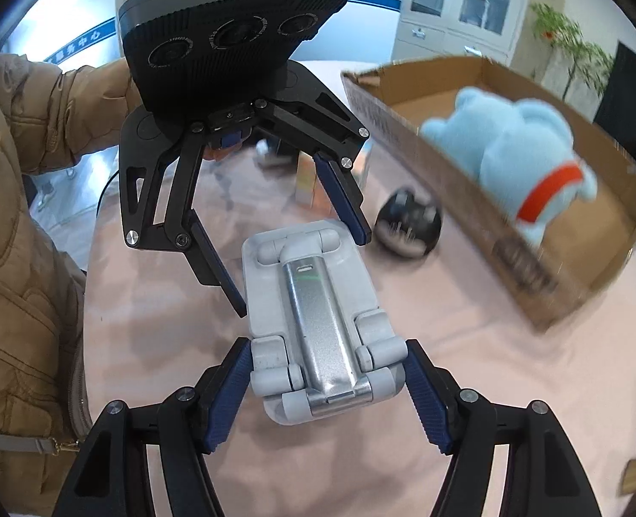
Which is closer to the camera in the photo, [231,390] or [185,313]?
[231,390]

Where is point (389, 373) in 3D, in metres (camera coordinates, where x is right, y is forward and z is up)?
(0.031, 0.102, -0.049)

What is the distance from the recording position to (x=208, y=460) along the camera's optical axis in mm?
124

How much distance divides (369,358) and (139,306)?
197 mm

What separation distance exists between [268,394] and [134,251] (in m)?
0.22

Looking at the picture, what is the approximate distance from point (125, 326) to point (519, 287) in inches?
14.08

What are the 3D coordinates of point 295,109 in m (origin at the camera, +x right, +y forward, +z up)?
(-0.013, 0.135, 0.086)

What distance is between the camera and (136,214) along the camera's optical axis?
0.11 metres

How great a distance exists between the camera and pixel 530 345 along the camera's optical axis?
0.18 m

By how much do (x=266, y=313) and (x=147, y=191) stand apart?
0.282ft

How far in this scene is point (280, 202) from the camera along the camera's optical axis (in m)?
0.27

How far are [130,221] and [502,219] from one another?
25.5 centimetres

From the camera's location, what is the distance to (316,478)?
123 millimetres

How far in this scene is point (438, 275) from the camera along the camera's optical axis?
22.0 centimetres

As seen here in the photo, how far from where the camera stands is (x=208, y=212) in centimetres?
25.5

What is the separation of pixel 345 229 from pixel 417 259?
0.365 feet

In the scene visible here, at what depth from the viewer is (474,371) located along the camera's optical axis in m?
0.17

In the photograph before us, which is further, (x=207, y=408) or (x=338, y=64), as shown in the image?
(x=338, y=64)

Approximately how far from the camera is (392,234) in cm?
21.1

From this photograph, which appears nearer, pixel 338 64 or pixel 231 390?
pixel 231 390

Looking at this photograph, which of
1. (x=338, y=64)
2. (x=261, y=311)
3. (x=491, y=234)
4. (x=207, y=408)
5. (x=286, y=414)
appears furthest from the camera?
(x=338, y=64)

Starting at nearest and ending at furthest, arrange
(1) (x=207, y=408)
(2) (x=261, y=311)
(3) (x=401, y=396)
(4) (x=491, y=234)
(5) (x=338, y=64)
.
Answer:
(1) (x=207, y=408) → (2) (x=261, y=311) → (3) (x=401, y=396) → (4) (x=491, y=234) → (5) (x=338, y=64)

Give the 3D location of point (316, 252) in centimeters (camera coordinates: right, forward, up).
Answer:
(-0.1, 14.0, 0.3)
